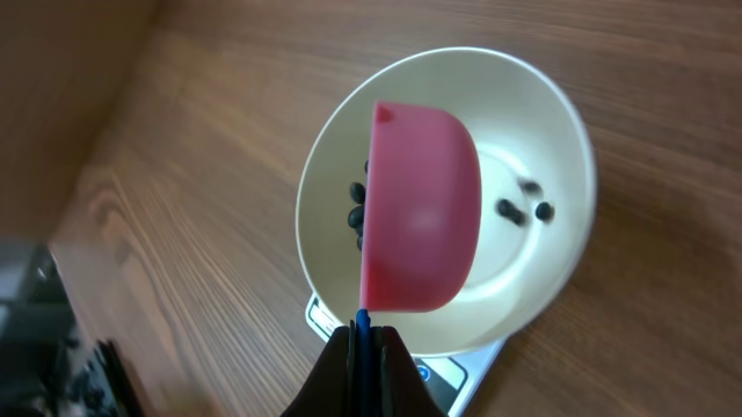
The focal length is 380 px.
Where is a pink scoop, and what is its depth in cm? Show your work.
Position in the image: (423, 187)
Edge pixels: (414, 311), (431, 109)
Apparent size = √((431 - 414)² + (311 - 109)²) = 203 px
True size ≈ 5.2 cm
Depth = focal length · true size / apparent size = 380 · 5.2 / 203 = 9.7 cm
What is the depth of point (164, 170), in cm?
57.0
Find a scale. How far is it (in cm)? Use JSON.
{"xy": [452, 374], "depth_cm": 24.7}
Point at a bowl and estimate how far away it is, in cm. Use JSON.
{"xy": [472, 81], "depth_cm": 21.5}
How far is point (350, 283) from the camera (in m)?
0.25
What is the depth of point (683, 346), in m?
0.20
